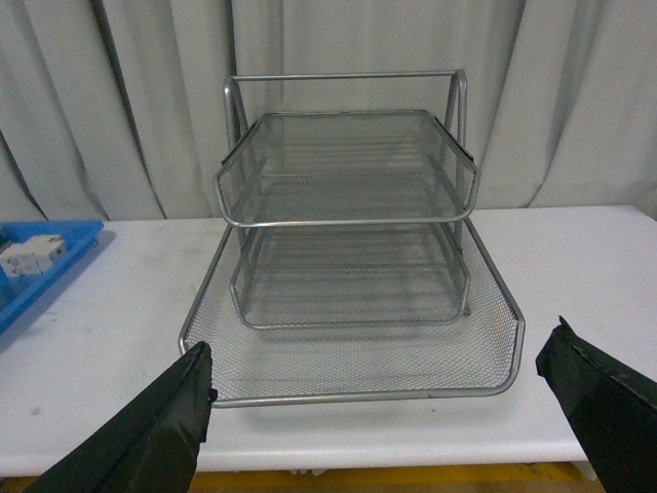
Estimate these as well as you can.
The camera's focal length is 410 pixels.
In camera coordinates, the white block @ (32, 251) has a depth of 60.8 cm.
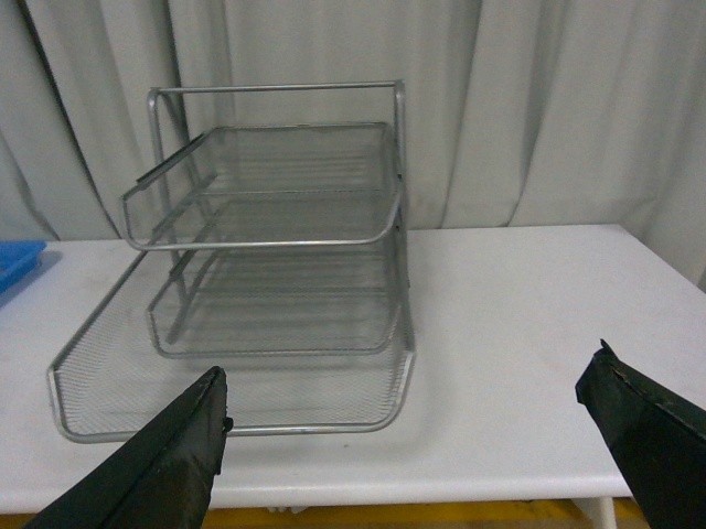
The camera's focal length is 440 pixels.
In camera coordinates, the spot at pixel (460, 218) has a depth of 74.5 cm.
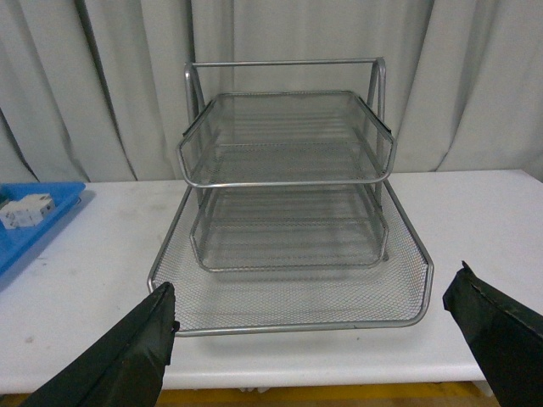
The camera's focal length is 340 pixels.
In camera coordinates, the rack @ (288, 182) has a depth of 37.3 cm.
